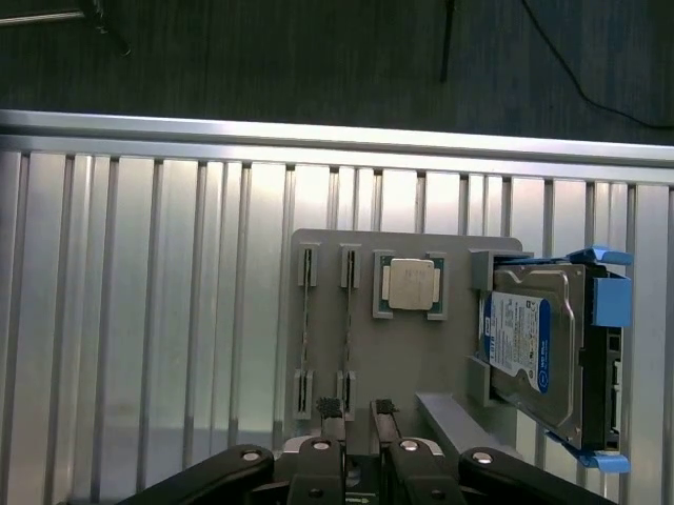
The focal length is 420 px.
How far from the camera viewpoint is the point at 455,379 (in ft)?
1.20

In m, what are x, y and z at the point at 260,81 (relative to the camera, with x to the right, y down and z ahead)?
(-0.226, -0.526, 1.234)

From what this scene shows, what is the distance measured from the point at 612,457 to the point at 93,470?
0.40 metres

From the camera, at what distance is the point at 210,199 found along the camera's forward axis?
37.5 cm

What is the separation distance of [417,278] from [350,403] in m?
0.12

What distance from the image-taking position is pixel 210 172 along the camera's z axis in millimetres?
375

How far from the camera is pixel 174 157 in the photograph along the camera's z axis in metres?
0.37

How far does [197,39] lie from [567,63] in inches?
45.10

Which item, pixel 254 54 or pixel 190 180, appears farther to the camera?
pixel 254 54

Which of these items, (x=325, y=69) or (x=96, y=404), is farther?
(x=325, y=69)

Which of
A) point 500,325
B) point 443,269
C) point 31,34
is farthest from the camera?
point 31,34

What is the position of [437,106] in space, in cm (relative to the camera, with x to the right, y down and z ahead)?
(30.8, -45.9, 125.7)

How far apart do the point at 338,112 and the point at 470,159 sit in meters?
0.93

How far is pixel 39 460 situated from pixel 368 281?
0.33m

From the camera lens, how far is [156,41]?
4.050ft

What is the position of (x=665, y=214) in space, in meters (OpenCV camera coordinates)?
(0.311, -0.041, 0.387)

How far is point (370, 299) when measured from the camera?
36.5cm

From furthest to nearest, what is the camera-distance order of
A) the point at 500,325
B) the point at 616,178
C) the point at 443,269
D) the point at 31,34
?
the point at 31,34
the point at 616,178
the point at 443,269
the point at 500,325

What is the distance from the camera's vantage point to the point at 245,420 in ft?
1.21

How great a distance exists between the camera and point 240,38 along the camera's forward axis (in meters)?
1.24

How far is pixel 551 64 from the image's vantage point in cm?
128.6

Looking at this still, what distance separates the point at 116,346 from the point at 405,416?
264 millimetres
